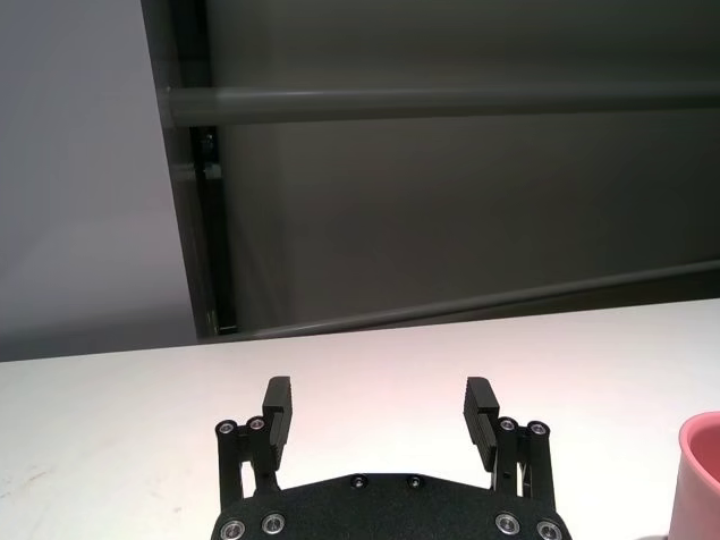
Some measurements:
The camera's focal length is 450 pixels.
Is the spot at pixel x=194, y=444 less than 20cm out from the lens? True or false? false
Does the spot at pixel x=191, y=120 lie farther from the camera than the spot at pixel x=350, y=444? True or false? true
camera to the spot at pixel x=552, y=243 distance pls 103.0cm
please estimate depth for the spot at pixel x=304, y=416 32.8cm
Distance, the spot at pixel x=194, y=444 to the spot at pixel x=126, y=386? 10.6cm
